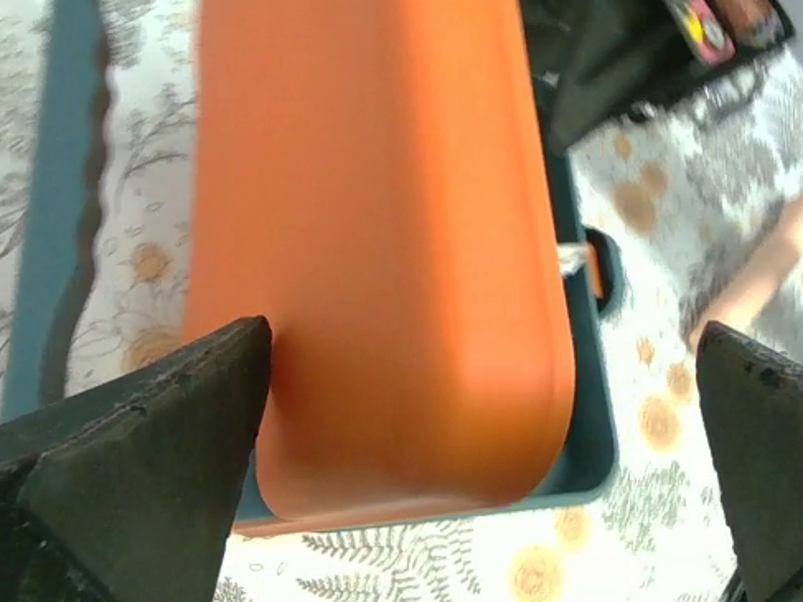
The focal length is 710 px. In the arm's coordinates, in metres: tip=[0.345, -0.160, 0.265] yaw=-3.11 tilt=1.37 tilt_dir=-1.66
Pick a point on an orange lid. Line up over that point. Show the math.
Orange lid: at (375, 213)
Spot straight below the gripper: (477, 336)
Error right in the image ≈ -0.030 m
Error up in the image ≈ 0.013 m
Image right, in the arm's axes = (cos(yaw), sin(yaw)) = (cos(-3.11), sin(-3.11)) = (-1.000, -0.032)
Image up, in the arm's axes = (-sin(yaw), cos(yaw)) = (0.032, -1.000)
Move = error right * image right + error up * image up = -0.030 * (-1.000, -0.032) + 0.013 * (0.032, -1.000) = (0.030, -0.012) m
New position = tip + move = (0.345, -0.160) + (0.030, -0.012) = (0.375, -0.172) m
Distance to move = sqrt(0.030^2 + (-0.012)^2) = 0.032 m
Lined up before moving (within 0.02 m)? 0.032 >= 0.02, so no
